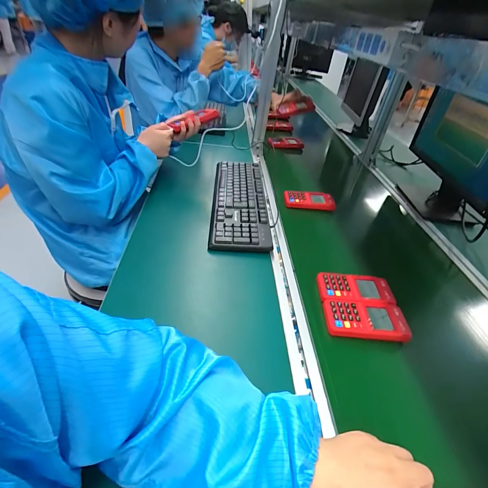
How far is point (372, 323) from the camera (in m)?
0.502
